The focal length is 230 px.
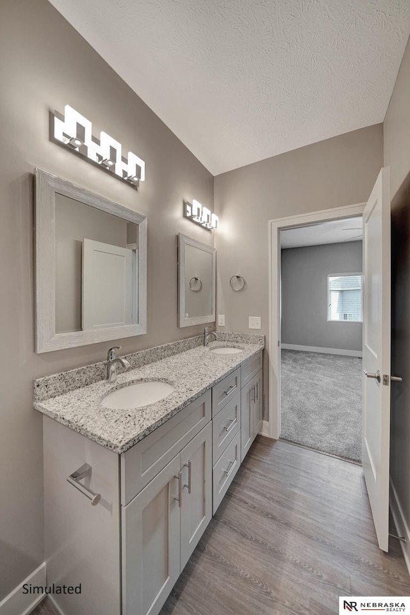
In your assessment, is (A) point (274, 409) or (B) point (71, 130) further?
(A) point (274, 409)

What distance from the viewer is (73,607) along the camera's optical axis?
914mm

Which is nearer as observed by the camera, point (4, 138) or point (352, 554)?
point (4, 138)

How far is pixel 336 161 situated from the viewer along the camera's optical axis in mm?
1916

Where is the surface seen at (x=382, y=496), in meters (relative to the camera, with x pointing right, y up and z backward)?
(0.89, -0.95, -1.15)

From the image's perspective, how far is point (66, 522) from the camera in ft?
3.04

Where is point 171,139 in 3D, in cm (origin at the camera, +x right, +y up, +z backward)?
(-27, 137, -187)

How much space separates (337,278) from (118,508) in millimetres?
6067

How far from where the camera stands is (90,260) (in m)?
1.25

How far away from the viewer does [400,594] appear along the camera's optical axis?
102cm

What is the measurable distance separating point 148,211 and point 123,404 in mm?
1270

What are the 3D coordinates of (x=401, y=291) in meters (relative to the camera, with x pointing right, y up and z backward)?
(1.16, 0.09, -1.35)

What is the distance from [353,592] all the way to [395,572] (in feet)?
0.87

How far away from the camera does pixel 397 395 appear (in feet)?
4.68

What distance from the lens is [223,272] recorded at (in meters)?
2.47

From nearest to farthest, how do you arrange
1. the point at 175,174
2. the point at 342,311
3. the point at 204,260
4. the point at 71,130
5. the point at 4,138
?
the point at 4,138
the point at 71,130
the point at 175,174
the point at 204,260
the point at 342,311

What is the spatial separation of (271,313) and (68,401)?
175 cm

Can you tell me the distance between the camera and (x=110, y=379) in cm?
122

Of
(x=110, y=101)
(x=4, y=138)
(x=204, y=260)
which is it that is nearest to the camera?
(x=4, y=138)

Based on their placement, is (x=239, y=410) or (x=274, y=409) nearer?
(x=239, y=410)

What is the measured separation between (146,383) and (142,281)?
25.9 inches

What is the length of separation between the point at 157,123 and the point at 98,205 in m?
0.97

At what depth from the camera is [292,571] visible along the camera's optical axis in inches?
44.2
